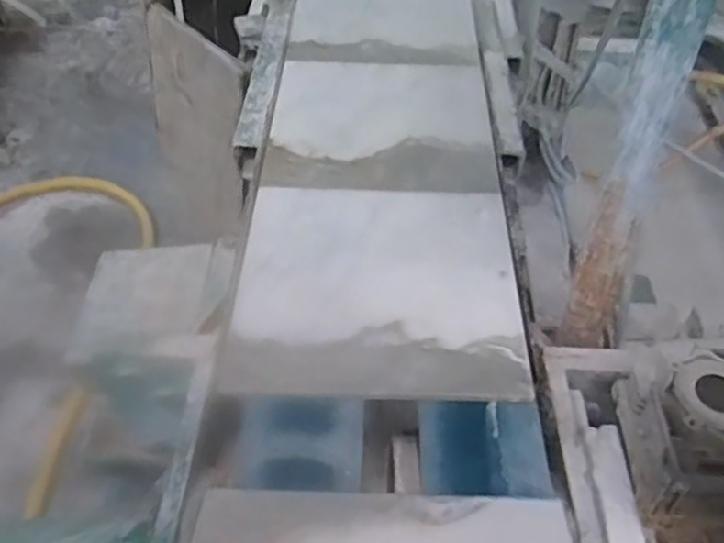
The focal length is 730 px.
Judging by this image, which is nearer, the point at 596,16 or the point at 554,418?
the point at 554,418

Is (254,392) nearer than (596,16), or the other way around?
(254,392)

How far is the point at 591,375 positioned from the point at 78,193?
5.261 ft

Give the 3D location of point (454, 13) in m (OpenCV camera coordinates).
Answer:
(0.152, -0.424, 1.190)

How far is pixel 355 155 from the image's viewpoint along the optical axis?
0.955m

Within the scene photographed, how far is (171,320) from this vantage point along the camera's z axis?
120.2cm

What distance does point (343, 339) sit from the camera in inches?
29.09

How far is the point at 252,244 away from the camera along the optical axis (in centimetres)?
83.4

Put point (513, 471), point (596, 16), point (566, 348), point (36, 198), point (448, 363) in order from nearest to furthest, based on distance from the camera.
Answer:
point (513, 471) < point (448, 363) < point (566, 348) < point (596, 16) < point (36, 198)

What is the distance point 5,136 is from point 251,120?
145.5cm

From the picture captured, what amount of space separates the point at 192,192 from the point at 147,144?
1.968ft

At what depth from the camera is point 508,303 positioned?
778 millimetres

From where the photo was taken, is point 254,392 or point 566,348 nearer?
point 254,392

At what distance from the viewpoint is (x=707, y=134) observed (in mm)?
1835

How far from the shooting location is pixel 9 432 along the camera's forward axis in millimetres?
1495

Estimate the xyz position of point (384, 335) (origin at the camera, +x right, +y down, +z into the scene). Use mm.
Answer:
(24, 65, 746)

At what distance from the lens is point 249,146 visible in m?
0.996

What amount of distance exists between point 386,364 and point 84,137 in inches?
68.08

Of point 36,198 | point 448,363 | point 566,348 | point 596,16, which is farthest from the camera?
point 36,198

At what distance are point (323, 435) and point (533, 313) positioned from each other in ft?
1.314

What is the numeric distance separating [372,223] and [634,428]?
36.8 cm

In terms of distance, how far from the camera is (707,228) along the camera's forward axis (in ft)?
6.483

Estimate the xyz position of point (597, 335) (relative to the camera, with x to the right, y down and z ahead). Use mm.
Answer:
(272, 73, 836)
